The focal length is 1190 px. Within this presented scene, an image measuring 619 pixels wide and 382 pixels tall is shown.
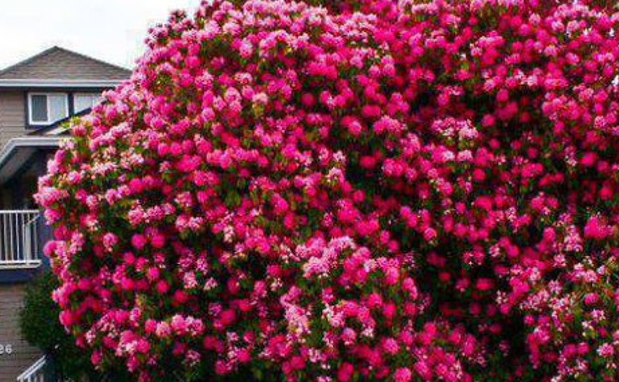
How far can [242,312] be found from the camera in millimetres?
11897

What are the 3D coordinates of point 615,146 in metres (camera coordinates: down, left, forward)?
(-0.44, -3.03, 11.98)

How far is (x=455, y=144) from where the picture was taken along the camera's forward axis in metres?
12.0

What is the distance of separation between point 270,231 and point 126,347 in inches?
75.8

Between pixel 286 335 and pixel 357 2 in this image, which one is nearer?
pixel 286 335

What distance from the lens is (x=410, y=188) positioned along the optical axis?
12205mm

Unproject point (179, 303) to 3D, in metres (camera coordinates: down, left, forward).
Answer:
(1.13, 1.31, 11.81)

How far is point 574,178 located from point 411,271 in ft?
6.17

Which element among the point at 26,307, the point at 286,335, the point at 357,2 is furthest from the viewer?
the point at 26,307

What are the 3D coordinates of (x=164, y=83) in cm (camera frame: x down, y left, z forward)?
(-116, 156, 1277)

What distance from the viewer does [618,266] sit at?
1150 centimetres

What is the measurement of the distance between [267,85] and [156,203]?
1.65m

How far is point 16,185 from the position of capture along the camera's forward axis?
84.0 ft

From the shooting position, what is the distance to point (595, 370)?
11345 millimetres

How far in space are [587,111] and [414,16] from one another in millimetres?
2183

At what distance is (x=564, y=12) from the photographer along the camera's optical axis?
12.6m

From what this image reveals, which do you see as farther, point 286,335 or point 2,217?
point 2,217

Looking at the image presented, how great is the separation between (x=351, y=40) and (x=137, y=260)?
10.4 feet

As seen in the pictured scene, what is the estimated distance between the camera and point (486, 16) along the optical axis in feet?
41.1

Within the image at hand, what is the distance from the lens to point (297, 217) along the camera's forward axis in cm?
1150

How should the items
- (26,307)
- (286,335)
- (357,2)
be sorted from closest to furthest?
(286,335)
(357,2)
(26,307)

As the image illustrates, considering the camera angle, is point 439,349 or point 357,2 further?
point 357,2

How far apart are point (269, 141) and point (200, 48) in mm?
1531
